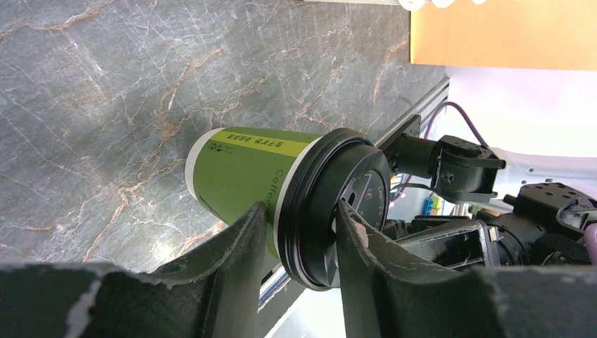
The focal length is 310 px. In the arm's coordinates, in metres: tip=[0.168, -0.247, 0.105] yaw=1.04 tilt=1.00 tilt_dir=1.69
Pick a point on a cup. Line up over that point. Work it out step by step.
Cup: pixel (239, 165)
Going straight down, the gripper lands at: (197, 170)
Error right in the image: about -0.001 m
Error up in the image: about 0.014 m
Image right, in the arm's axes = (cos(yaw), sin(yaw)) = (cos(1.04), sin(1.04)) = (0.506, 0.862)
Image up, in the arm's axes = (-sin(yaw), cos(yaw)) = (-0.862, 0.506)
Move = error right * image right + error up * image up = -0.001 * (0.506, 0.862) + 0.014 * (-0.862, 0.506) = (-0.013, 0.006) m
New position = tip + move = (0.168, -0.247) + (-0.013, 0.006) = (0.155, -0.241) m
Distance to move = sqrt((-0.013)^2 + 0.006^2) = 0.014 m
Lined up to begin with (within 0.02 m)? 0.014 < 0.02, so yes
